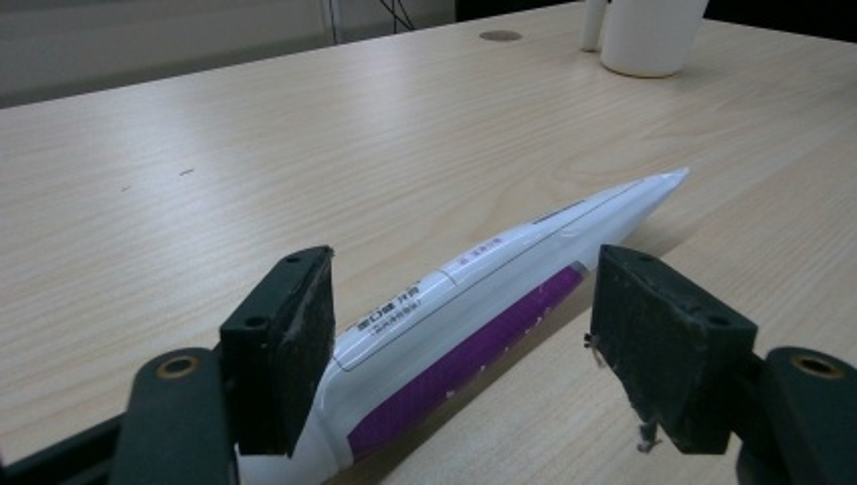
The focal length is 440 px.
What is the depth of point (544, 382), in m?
0.14
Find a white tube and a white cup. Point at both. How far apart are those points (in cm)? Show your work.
White tube: pixel (415, 348), depth ≈ 12.7 cm
White cup: pixel (649, 29), depth ≈ 34.8 cm
Difference in the image plane ≈ 27.0 cm
Depth difference = 34.8 − 12.7 = 22.1 cm
Total distance = √(difference in the image plane² + depth difference²) = √(27.0² + 22.1²) = 34.9 cm
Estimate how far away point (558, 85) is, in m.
0.36
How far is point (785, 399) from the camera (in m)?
0.06
